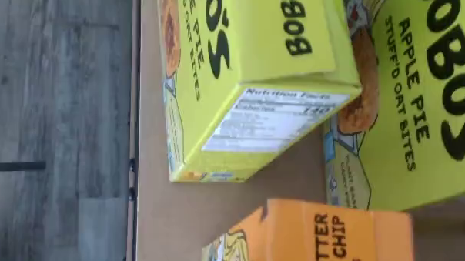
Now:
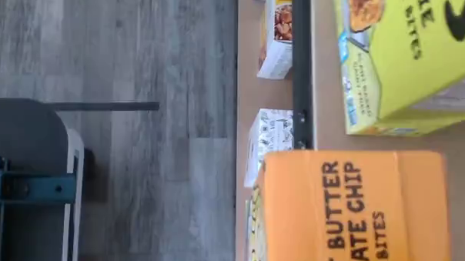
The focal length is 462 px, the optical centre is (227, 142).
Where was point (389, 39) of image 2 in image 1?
[184, 82]
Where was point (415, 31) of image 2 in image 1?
[195, 73]
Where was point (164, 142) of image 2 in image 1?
[50, 204]
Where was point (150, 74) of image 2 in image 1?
[37, 132]
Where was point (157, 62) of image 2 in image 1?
[45, 120]
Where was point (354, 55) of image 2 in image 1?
[169, 100]
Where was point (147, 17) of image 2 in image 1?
[36, 74]
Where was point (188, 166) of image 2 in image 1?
[76, 229]
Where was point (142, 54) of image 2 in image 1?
[29, 111]
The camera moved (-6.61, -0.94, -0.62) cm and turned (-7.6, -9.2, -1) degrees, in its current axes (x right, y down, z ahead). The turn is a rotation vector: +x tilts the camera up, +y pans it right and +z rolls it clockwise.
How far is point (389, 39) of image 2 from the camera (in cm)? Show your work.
Match in image 1: (184, 82)
Lens distortion: small
Corrected for the turn = (184, 82) rotated by (7.6, 9.2, 1) degrees = (260, 18)
Shift in x = 260 - 389 = -129 px
Pixels from centre = 260 - 227 = 33 px
Depth = (focal length · move right - pixels from centre · move ahead) / shift = (462 · (-6.61) - 33 · (-0.62)) / (-129) = (-3053.82 - (-20.46)) / (-129) = -3033.36 / (-129) = 23.5 cm
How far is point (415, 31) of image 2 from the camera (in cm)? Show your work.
Match in image 1: (195, 73)
Lens distortion: small
Corrected for the turn = (195, 73) rotated by (7.6, 9.2, 1) degrees = (271, 8)
Shift in x = 271 - 415 = -144 px
Pixels from centre = 271 - 227 = 44 px
Depth = (focal length · move right - pixels from centre · move ahead) / shift = (462 · (-6.61) - 44 · (-0.62)) / (-144) = (-3053.82 - (-27.28)) / (-144) = -3026.54 / (-144) = 21.0 cm
